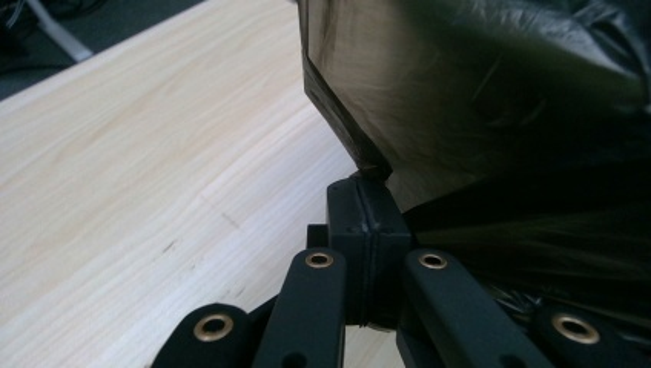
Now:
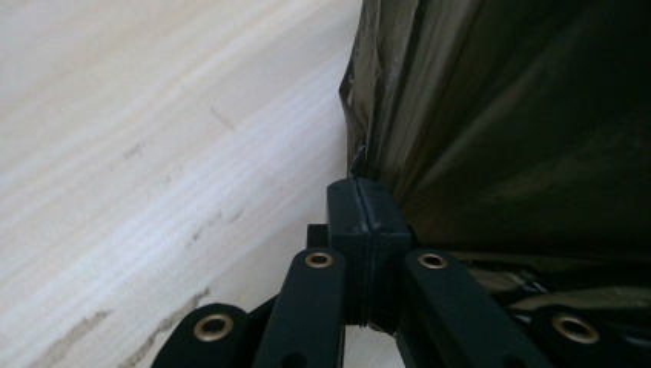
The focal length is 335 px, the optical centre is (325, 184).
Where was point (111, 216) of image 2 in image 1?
[154, 295]
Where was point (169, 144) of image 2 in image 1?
[193, 241]
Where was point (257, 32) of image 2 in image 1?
[255, 152]
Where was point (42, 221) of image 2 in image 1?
[107, 300]
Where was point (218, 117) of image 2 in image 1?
[227, 218]
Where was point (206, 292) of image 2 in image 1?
hidden
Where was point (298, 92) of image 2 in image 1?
[284, 197]
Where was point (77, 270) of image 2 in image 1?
[131, 335]
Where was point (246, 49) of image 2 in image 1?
[247, 166]
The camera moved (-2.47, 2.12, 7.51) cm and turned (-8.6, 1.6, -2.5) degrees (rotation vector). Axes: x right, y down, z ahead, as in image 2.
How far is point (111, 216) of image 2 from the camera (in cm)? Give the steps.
In image 1: (154, 295)
Lens distortion: small
Corrected for the turn = (154, 295) rotated by (8.6, -1.6, 2.5) degrees = (145, 235)
Parallax in x = 145 - 111 = 34 px
Pixels from centre = 145 - 325 = -180 px
Depth = (focal length × move right - pixels from centre × move ahead) / parallax = (335 × (-2.47) - (-180) × 7.51) / 34 = (-827.45 - (-1351.8)) / 34 = 524.35 / 34 = 15.4 cm
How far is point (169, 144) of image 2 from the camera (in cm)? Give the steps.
In image 1: (193, 241)
Lens distortion: small
Corrected for the turn = (193, 241) rotated by (8.6, -1.6, 2.5) degrees = (183, 185)
Parallax in y = 185 - 144 = 41 px
Pixels from centre = 185 - 184 = 1 px
Depth = (focal length × move down - pixels from centre × move ahead) / parallax = (335 × 2.12 - 1 × 7.51) / 41 = (710.2 - 7.51) / 41 = 702.69 / 41 = 17.1 cm
